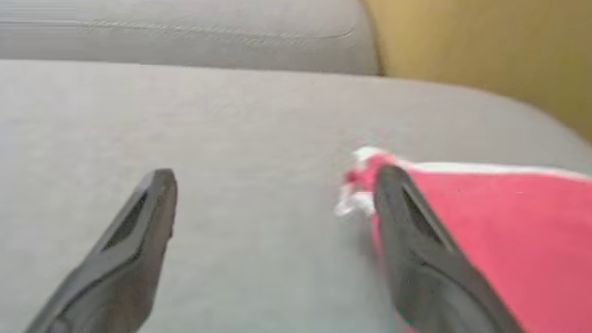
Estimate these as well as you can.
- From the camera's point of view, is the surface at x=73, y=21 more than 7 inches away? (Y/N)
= Y
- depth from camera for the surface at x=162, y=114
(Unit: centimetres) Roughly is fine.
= 28
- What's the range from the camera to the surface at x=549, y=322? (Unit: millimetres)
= 160
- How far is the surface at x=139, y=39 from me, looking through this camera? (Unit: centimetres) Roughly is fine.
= 46
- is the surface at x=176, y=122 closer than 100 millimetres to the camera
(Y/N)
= N
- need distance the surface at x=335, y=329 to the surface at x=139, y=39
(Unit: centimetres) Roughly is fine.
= 37
